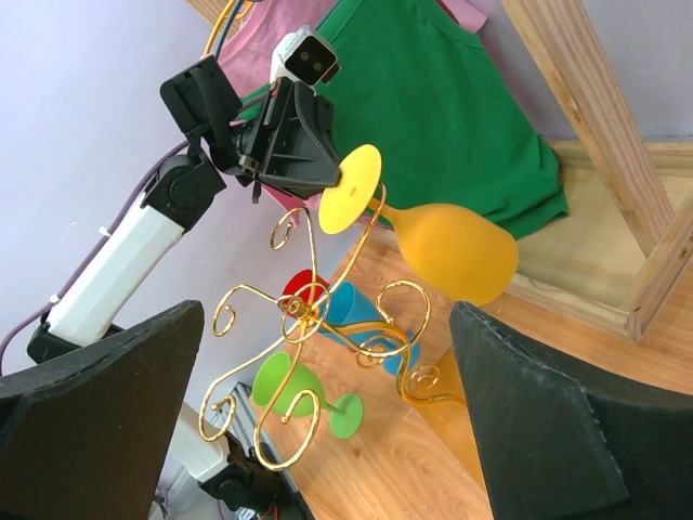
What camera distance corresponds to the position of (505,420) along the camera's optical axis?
10.2 cm

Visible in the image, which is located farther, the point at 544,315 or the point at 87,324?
the point at 544,315

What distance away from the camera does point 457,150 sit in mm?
643

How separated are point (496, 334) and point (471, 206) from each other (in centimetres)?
60.6

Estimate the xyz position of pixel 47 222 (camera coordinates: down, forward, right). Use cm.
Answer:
(-6.1, 73.3, -52.1)

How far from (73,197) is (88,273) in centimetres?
36.1

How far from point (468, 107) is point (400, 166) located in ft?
0.425

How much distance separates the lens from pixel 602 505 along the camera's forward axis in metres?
0.068

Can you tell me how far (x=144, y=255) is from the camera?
0.469 m

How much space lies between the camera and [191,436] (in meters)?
0.576

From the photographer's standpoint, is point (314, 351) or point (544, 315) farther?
point (314, 351)

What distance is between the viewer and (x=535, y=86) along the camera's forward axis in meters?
0.638

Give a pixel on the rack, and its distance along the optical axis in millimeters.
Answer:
(306, 316), 352 millimeters

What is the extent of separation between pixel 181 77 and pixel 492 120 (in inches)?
16.63

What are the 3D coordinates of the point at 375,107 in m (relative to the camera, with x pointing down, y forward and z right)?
(-0.211, 0.594, 0.045)

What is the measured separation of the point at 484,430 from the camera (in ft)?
0.384

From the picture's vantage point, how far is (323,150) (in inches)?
14.40

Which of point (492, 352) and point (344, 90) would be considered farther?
point (344, 90)
